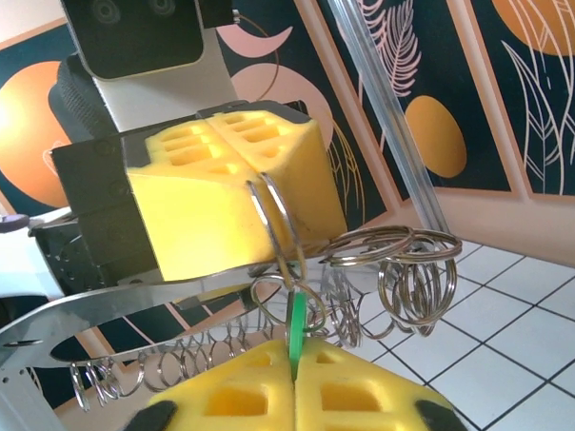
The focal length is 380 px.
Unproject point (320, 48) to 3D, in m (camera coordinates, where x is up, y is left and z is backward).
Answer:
(0.347, -0.068, -0.789)

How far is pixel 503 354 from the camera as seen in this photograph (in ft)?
1.620

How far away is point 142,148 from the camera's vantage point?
10.3 centimetres

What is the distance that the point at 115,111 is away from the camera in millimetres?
141

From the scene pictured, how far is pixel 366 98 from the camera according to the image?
82.8 centimetres

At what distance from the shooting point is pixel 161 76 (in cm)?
14.0

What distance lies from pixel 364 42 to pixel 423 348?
1.987ft

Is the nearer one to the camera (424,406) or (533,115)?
(424,406)

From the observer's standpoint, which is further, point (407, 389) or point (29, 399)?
point (29, 399)

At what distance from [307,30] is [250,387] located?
0.820m

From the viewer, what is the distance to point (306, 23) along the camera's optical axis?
0.774m

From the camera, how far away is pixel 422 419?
0.057m

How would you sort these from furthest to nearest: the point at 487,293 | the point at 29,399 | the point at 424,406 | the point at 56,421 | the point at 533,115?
1. the point at 487,293
2. the point at 533,115
3. the point at 56,421
4. the point at 29,399
5. the point at 424,406

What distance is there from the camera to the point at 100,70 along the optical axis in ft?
0.420

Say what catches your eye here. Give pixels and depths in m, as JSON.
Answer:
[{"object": "green key", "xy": [295, 336], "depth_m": 0.083}]

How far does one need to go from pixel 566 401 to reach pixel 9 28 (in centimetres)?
95.9

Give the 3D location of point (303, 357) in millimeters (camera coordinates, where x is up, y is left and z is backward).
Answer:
(-30, -3, -79)

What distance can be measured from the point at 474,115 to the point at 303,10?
15.72 inches
